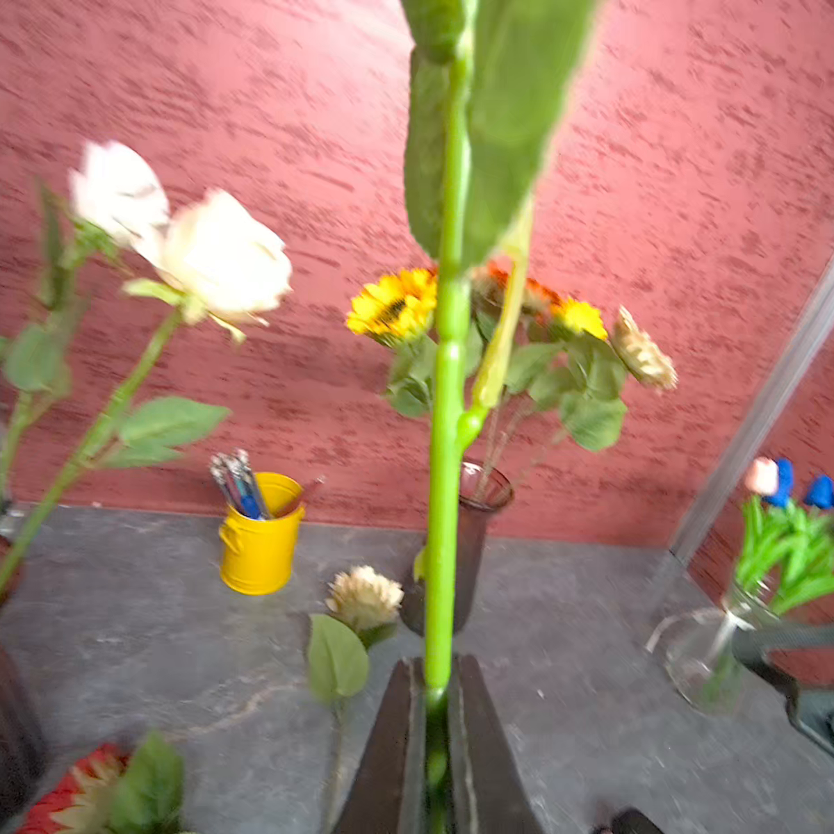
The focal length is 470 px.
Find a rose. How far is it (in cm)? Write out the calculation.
Pixel: (221, 256)
Edge pixels: (189, 304), (261, 223)
Apparent size = sqrt((261 - 189)^2 + (304 - 223)^2) = 108 px
Real size ≈ 5.7 cm
Distance = focal length * real size / apparent size = 470 * 5.7 / 108 = 24.8 cm
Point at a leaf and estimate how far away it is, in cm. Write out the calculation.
Pixel: (337, 655)
Edge pixels: (307, 659), (368, 659)
Apparent size = 368 - 307 = 61 px
Real size ≈ 7.1 cm
Distance = focal length * real size / apparent size = 470 * 7.1 / 61 = 54.7 cm
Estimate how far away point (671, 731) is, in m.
0.609
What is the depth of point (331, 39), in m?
0.491
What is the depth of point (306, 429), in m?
0.699
